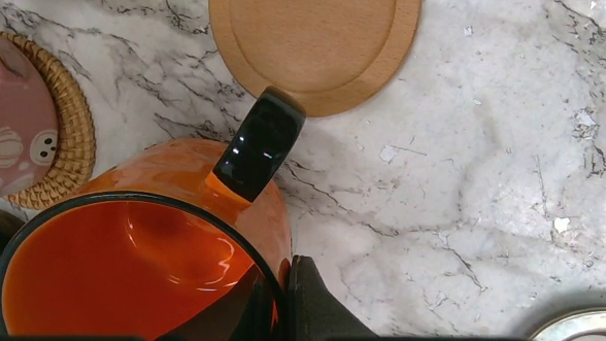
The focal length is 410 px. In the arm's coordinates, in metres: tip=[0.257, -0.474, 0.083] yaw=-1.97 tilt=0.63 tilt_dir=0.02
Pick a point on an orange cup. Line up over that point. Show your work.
Orange cup: pixel (125, 263)
Where the gripper would land: (321, 219)
Error right in the picture ~ -0.071 m
Error up in the picture ~ -0.007 m
Picture right, in the arm's axes = (cos(yaw), sin(yaw)) = (cos(-1.97), sin(-1.97)) = (-0.389, -0.921)
Picture up, in the arm's axes = (-sin(yaw), cos(yaw)) = (0.921, -0.389)
Move = error right * picture right + error up * picture up = -0.071 * (-0.389, -0.921) + (-0.007) * (0.921, -0.389) = (0.021, 0.068) m
New position = tip + move = (0.257, -0.474) + (0.021, 0.068) = (0.278, -0.406) m
Distance to move = sqrt(0.021**2 + 0.068**2) = 0.071 m
Already lined up (within 0.02 m)? 0.071 >= 0.02, so no
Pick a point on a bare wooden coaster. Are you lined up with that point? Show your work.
Bare wooden coaster: pixel (314, 26)
Where the gripper would land: (321, 219)
Error right in the picture ~ -0.001 m
Error up in the picture ~ 0.088 m
Picture right, in the arm's axes = (cos(yaw), sin(yaw)) = (cos(-1.97), sin(-1.97)) = (-0.389, -0.921)
Picture up, in the arm's axes = (-sin(yaw), cos(yaw)) = (0.921, -0.389)
Move = error right * picture right + error up * picture up = -0.001 * (-0.389, -0.921) + 0.088 * (0.921, -0.389) = (0.081, -0.033) m
New position = tip + move = (0.257, -0.474) + (0.081, -0.033) = (0.338, -0.507) m
Distance to move = sqrt(0.081**2 + (-0.033)**2) = 0.087 m
Lined up (within 0.02 m)? 0.087 >= 0.02, so no
